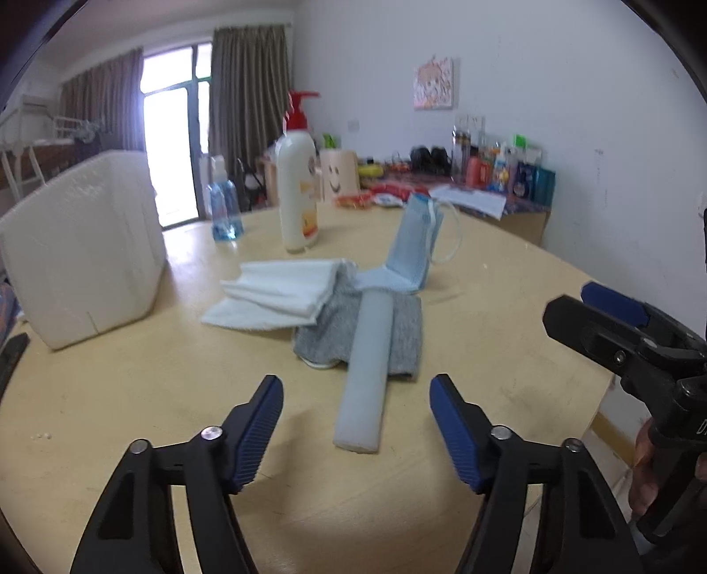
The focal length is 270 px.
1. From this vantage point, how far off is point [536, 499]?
About 3.5 in.
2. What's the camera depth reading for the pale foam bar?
About 5.8 in.
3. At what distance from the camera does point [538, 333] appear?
About 7.8 in.
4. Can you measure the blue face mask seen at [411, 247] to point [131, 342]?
About 10.4 in.
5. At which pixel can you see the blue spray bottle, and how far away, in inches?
[223, 208], 13.5 in
